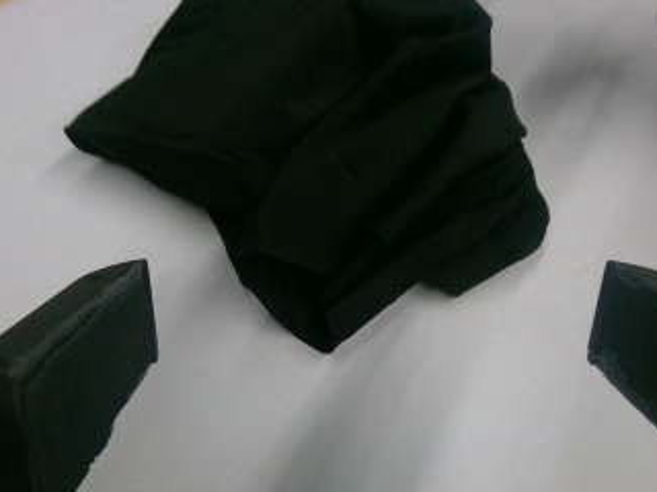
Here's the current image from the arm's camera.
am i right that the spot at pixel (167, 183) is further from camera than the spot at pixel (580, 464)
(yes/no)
Yes.
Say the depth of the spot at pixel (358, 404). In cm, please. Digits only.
16.5
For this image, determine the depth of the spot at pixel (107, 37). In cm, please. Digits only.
27.4
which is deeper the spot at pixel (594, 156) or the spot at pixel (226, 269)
spot at pixel (594, 156)
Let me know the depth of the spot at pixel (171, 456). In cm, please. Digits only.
15.0
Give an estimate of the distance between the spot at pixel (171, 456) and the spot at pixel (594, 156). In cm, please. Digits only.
26.2
